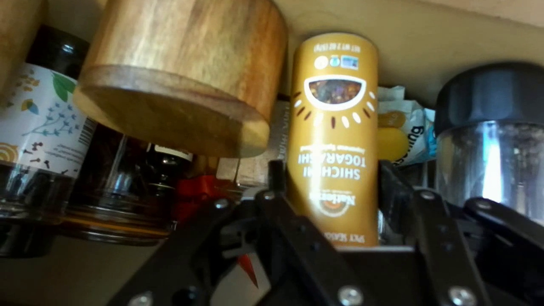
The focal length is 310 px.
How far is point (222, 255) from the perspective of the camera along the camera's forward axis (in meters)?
0.12

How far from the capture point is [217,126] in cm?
14.6

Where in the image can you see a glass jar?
(488, 148)

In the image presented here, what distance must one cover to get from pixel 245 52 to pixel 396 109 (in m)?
0.12

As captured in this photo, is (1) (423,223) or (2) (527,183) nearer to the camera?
(1) (423,223)

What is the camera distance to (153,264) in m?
0.09

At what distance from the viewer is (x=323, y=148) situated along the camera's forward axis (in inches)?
5.78

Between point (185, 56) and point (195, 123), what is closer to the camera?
point (185, 56)

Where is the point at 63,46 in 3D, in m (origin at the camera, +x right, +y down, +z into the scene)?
(-0.148, -0.075, 0.218)

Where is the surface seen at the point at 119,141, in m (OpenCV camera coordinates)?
(-0.141, -0.011, 0.285)

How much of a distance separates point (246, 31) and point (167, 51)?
0.04 meters

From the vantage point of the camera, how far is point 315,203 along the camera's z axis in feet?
0.47

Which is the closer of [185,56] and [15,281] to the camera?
[185,56]

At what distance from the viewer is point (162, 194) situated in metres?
0.27

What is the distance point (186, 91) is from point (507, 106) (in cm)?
15.6

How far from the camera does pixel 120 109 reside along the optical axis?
0.473 ft

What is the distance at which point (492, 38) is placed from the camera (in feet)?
0.48

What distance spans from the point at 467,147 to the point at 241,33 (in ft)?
0.43
